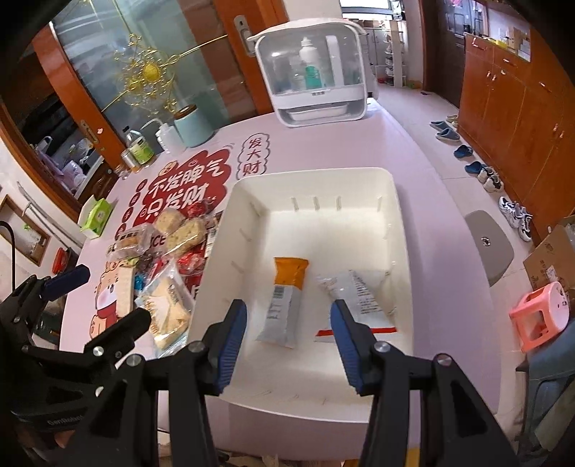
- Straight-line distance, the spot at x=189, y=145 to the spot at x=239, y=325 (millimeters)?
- It comes to 747 mm.
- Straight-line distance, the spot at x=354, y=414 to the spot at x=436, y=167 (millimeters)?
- It comes to 1690 mm.
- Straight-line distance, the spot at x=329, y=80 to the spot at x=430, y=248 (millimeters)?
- It comes to 457 mm.
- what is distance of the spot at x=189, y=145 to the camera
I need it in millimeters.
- It's 651 mm away.
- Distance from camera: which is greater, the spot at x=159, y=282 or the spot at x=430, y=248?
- The farther one is the spot at x=159, y=282.
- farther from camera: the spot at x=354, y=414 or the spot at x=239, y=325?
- The more distant is the spot at x=354, y=414.
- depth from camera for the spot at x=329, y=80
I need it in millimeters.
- That's 427 mm.
